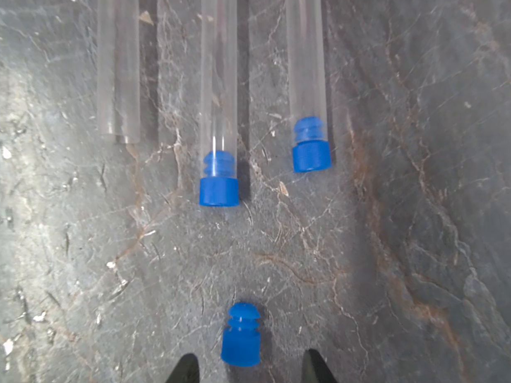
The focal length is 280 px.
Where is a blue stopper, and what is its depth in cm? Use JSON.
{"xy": [242, 336], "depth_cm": 11.5}
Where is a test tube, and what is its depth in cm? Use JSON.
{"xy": [300, 73], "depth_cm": 12.2}
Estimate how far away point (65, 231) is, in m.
0.11
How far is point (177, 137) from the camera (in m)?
0.12
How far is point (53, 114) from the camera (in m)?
0.11
